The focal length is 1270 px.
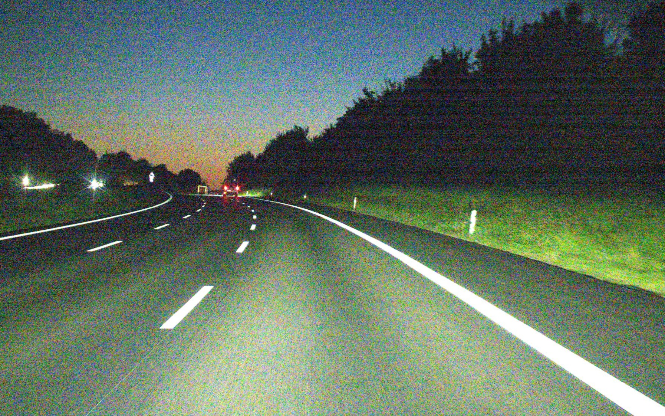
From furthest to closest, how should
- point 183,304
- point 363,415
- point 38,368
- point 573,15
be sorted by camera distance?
point 573,15 → point 183,304 → point 38,368 → point 363,415

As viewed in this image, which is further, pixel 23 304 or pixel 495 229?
pixel 495 229

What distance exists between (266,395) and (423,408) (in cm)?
127

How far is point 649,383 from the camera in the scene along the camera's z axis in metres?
10.1

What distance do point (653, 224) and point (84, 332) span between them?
1844 centimetres

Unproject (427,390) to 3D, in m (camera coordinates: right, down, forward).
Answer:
(0.74, 1.41, 9.90)

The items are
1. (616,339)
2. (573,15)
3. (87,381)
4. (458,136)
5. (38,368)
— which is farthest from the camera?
(458,136)

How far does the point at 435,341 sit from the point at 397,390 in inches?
131

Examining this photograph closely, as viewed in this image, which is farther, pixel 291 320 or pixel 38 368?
pixel 291 320

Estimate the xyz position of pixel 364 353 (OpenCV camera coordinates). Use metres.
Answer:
(0.30, 1.36, 11.98)

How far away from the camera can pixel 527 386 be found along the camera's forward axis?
10.2 m

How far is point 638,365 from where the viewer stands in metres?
11.3

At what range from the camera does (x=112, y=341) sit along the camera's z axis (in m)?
13.0

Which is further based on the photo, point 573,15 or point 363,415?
point 573,15

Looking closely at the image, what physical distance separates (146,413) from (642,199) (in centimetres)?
2747

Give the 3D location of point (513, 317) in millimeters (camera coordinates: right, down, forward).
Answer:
(2221, 1332, 15592)

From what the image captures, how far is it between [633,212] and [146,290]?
62.3ft

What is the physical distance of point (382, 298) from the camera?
18.2 metres

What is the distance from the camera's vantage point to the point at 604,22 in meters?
63.0

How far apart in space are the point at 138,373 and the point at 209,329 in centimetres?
342

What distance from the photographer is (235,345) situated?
41.5 ft

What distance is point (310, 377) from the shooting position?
415 inches

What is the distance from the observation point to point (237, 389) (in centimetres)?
980
